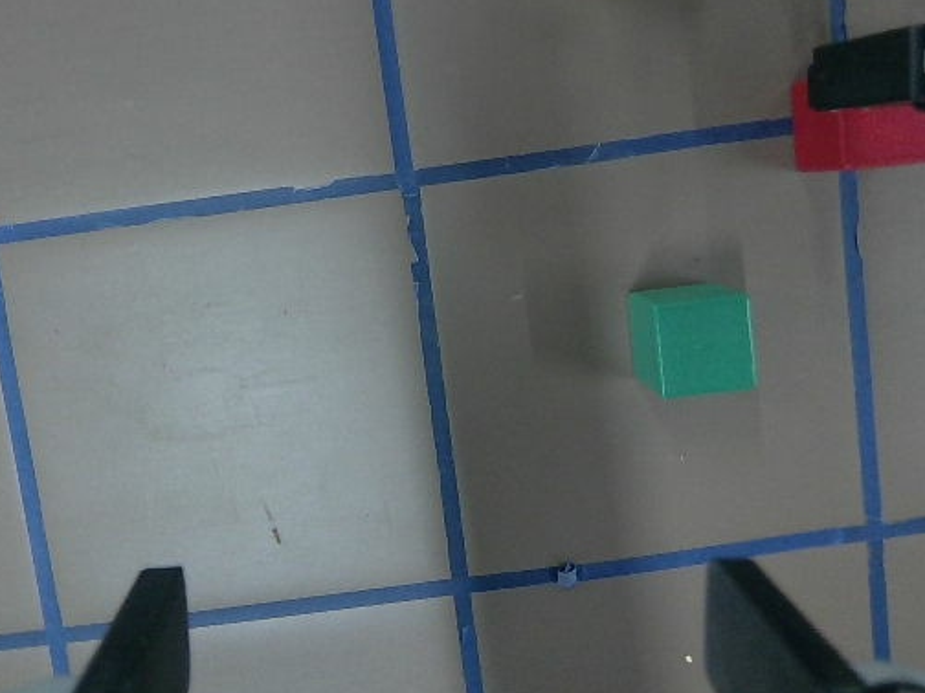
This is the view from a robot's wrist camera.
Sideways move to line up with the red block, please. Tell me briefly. 8.5 inches to the right, roughly.
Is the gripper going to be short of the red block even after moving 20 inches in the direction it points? no
